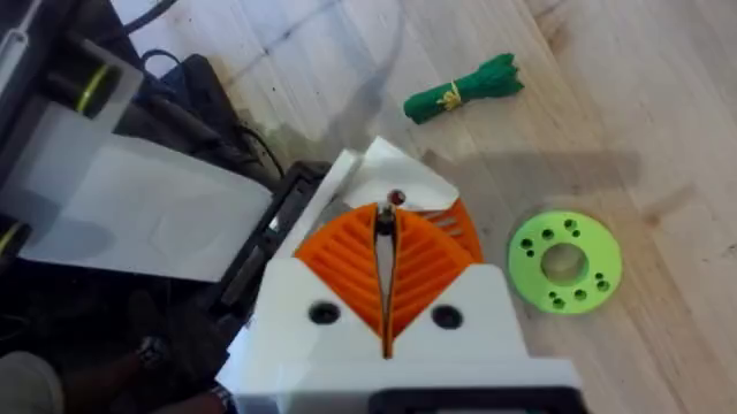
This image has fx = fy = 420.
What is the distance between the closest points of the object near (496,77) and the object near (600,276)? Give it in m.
0.104 m
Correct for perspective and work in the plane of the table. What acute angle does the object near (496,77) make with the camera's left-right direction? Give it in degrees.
18°
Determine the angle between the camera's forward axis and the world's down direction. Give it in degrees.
16°
